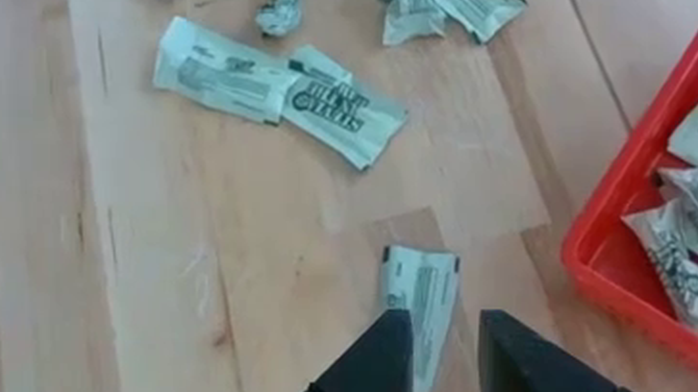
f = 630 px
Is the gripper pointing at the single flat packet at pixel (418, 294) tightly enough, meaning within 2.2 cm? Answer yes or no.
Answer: no
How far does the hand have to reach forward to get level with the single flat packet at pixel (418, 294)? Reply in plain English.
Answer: The approach-axis offset between the TCP and the single flat packet at pixel (418, 294) is 0.120 m.
